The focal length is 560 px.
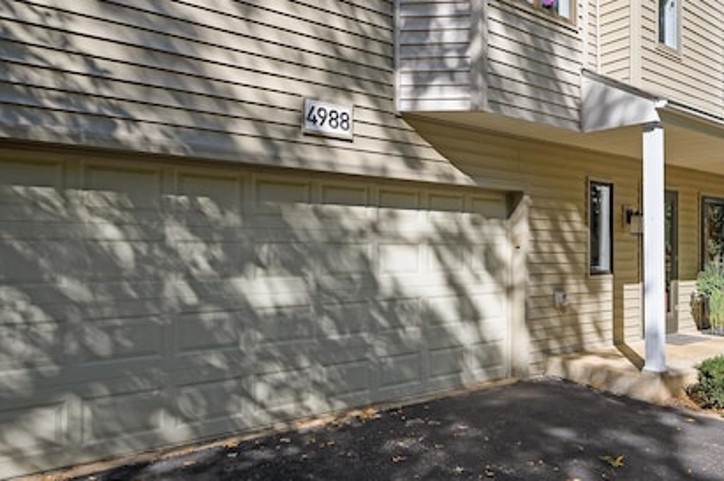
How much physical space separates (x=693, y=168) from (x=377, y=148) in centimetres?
656

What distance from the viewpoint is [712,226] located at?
9693mm

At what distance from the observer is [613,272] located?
7.83m

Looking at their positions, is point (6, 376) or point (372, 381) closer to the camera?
point (6, 376)

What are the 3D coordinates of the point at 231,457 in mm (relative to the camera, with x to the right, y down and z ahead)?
(-973, 1653, 4380)

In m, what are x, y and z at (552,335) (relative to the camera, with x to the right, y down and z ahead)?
(2.47, 1.23, 7.01)

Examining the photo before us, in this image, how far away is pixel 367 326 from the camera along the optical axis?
5565mm

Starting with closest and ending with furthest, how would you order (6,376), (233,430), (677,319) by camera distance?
(6,376) → (233,430) → (677,319)

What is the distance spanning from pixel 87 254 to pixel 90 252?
26 mm

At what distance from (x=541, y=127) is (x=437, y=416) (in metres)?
3.35

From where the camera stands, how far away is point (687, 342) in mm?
7730

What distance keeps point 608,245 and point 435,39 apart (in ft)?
13.7

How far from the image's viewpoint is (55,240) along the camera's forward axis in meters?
4.14

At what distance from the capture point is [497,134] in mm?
6419

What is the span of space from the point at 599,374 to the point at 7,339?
5630 mm

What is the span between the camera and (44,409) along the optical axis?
4.08 metres

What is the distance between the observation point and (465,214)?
632 cm

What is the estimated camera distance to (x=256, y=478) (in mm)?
3973

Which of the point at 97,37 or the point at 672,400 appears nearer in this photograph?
the point at 97,37

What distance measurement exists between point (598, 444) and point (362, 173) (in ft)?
10.4

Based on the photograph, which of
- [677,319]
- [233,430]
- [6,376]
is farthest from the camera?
[677,319]

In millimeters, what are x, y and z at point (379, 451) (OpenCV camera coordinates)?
(153, 1665, 4399)

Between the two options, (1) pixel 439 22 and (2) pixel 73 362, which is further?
(1) pixel 439 22
